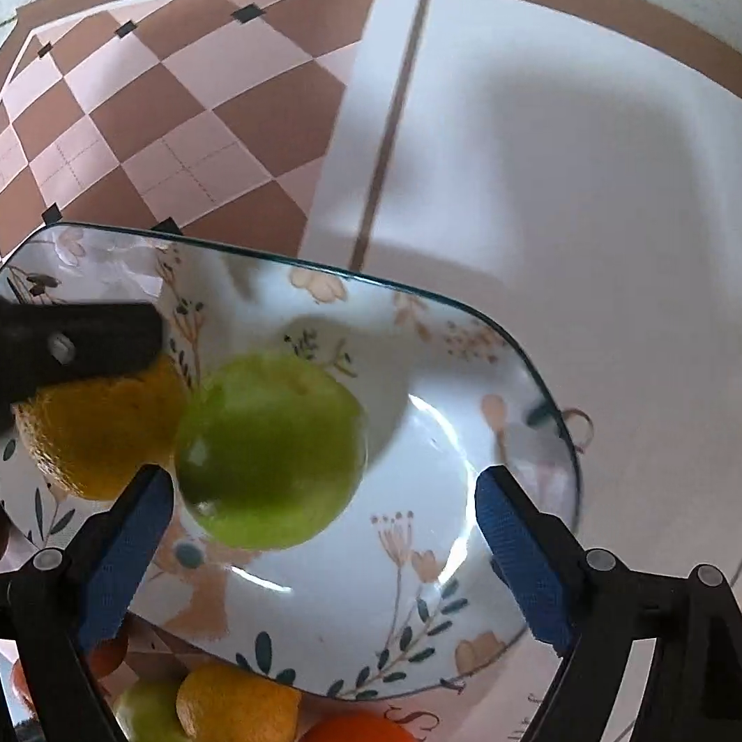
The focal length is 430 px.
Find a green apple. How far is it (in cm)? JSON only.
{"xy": [273, 441], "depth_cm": 10.4}
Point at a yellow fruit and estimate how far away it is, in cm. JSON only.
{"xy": [241, 718], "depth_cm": 13.0}
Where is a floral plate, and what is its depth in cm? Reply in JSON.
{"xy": [392, 602], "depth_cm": 14.5}
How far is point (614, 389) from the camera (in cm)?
13.0
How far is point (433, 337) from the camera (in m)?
0.12
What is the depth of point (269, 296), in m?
0.14
